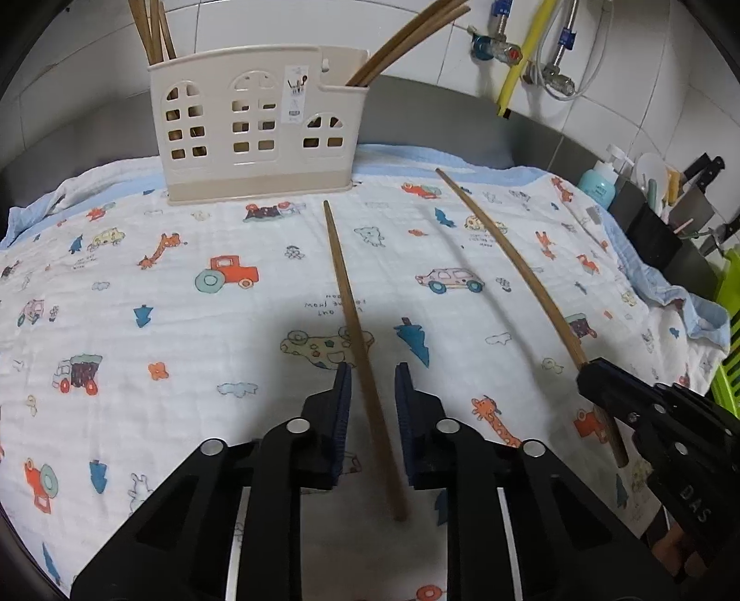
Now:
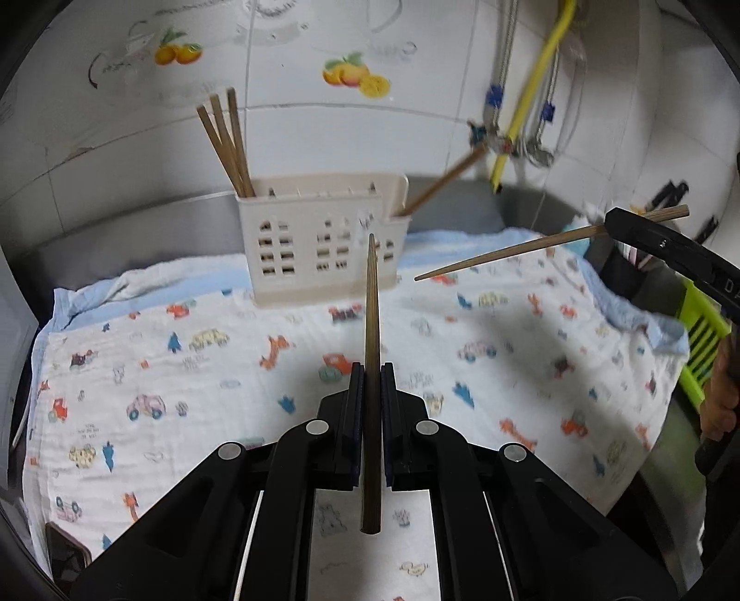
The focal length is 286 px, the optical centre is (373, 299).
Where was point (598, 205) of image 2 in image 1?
[626, 153]
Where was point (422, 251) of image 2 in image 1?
[399, 164]
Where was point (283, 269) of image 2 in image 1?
[194, 151]
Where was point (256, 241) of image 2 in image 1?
[164, 115]
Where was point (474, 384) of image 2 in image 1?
[435, 326]
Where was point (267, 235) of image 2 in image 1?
[174, 106]
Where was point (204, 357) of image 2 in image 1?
[93, 257]
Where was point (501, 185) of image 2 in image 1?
[509, 110]
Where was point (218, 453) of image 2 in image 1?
on the gripper
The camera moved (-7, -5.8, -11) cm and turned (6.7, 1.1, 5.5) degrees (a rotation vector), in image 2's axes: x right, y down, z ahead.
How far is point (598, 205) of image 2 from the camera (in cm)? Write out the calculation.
Same point in image 1: (626, 153)
Lens distortion: too large to triangulate
Depth ≈ 45.9 cm
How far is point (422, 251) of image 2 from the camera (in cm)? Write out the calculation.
Same point in image 1: (399, 164)
Lens distortion: too large to triangulate
Depth ≈ 46.9 cm
